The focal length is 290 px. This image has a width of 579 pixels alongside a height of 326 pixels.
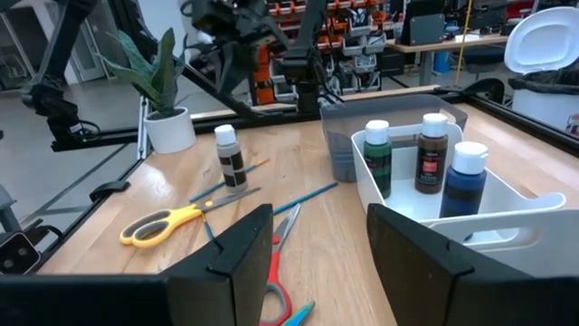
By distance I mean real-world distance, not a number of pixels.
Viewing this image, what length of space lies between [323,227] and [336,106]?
9.34 inches

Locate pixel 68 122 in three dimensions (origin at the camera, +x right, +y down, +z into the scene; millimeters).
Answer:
(-528, -99, 693)

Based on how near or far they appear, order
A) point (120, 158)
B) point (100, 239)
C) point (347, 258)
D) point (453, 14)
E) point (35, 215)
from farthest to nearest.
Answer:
point (120, 158), point (453, 14), point (35, 215), point (100, 239), point (347, 258)

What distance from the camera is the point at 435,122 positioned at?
13.42 inches

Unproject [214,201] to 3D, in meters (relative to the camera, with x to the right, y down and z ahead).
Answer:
(-0.108, 0.055, 0.428)

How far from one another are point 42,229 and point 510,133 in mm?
737

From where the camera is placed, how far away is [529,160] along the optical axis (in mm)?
426

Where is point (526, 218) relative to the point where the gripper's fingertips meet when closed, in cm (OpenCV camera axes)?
(16.6, 2.2, 10.4)

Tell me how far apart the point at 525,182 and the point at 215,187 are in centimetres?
43.6

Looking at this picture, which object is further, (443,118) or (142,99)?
(142,99)

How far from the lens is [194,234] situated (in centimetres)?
36.8

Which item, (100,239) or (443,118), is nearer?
(443,118)

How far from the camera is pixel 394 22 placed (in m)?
2.473

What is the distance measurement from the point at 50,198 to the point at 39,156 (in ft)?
4.402

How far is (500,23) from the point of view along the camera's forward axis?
2.552 m

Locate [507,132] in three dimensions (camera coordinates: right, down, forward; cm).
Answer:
(39.3, -5.6, 51.6)

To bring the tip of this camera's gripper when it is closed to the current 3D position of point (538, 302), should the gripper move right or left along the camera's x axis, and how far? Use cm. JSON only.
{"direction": "right", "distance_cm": 2.4}

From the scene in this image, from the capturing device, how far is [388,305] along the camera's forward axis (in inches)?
9.80

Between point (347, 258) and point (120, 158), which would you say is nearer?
point (347, 258)

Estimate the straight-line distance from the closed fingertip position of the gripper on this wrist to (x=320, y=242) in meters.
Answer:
0.231

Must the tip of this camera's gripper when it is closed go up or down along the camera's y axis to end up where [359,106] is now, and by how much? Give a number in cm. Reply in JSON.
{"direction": "up", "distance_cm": 11.9}

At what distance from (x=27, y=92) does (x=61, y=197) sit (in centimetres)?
214.3

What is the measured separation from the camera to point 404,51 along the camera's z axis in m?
2.145

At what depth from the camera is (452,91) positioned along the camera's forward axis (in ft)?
2.291

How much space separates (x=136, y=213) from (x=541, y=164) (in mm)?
591

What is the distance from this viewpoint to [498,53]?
2.739 meters

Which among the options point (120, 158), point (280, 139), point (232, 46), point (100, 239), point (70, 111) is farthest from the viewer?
point (120, 158)
